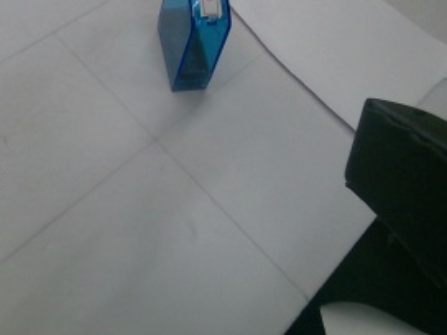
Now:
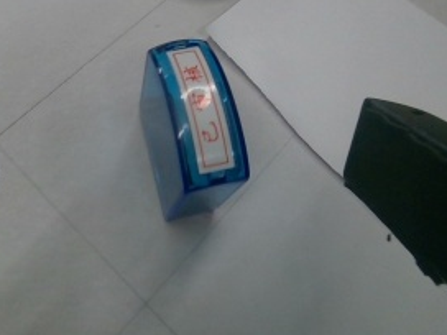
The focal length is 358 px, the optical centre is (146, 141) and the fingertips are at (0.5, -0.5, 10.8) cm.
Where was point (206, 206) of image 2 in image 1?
[200, 81]
